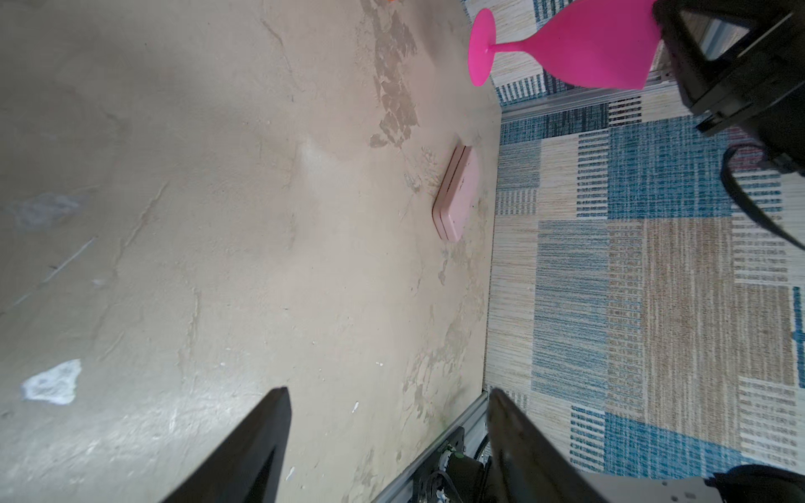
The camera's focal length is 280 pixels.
teleop check: sideways distance from claw to the small pink block?
Right by 10 centimetres.
Tell me the along-axis distance from the gripper's tips to the small pink block.
About 34 centimetres.
